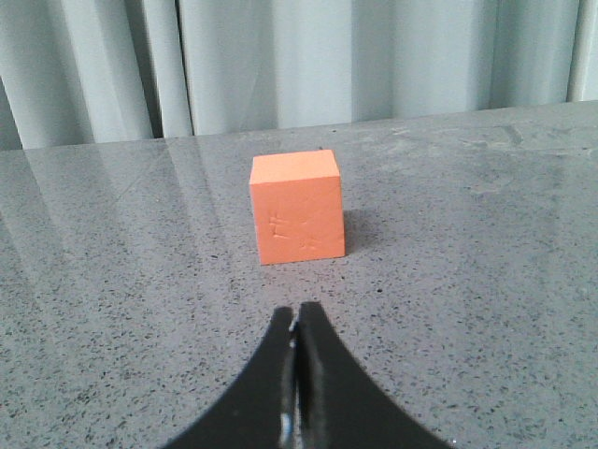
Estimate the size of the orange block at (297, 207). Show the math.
Real span ≈ 7.9 cm
Opposite edges: (292, 153), (302, 260)
Span in the image = √((302 - 292)² + (260 - 153)²) = 107 px
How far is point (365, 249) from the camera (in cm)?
32.6
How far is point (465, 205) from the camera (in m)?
0.376
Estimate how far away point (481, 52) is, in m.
0.613
